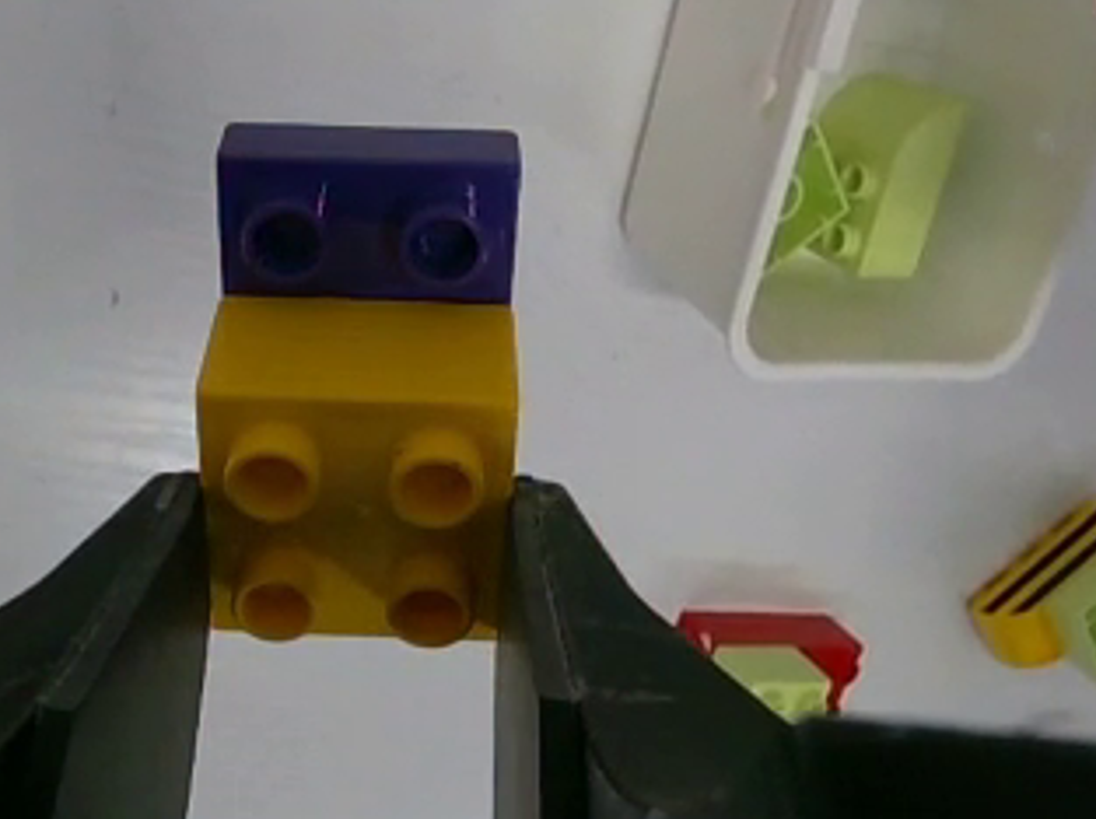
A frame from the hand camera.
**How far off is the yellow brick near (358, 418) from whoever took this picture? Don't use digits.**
one hundred thirty-three millimetres

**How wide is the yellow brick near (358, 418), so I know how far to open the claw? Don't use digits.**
thirty millimetres

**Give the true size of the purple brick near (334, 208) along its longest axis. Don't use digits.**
thirty millimetres

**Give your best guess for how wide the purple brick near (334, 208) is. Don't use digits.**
eighteen millimetres

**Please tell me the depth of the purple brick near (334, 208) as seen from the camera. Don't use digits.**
one hundred forty-two millimetres

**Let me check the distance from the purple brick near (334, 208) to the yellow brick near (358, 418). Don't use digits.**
twenty-three millimetres

